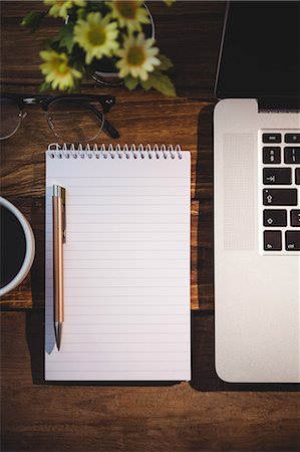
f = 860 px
length (the spiral wire binding at x=113, y=152) - 0.119 metres
breadth of the spiral notebook at x=121, y=263 - 0.125 metres
width of the eyeglass lens at x=75, y=120 - 0.052 metres
the keyboard key at x=277, y=176 max extent - 0.024 metres
true length of the pen clip at x=63, y=216 - 0.047 metres
the spiral notebook at x=121, y=263 end-to-end length - 0.206 metres
